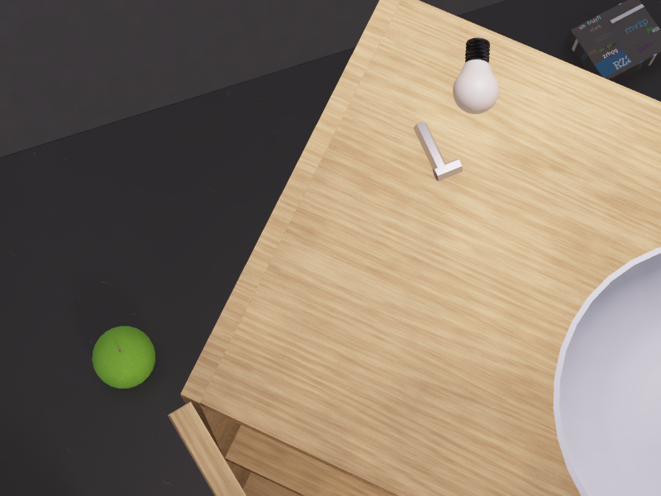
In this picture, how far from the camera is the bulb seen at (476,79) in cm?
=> The estimated depth of the bulb seen at (476,79) from the camera is 71.7cm.
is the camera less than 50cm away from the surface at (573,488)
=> Nope.
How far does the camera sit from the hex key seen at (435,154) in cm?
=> Judging by eye, the hex key seen at (435,154) is 72.3cm from the camera.
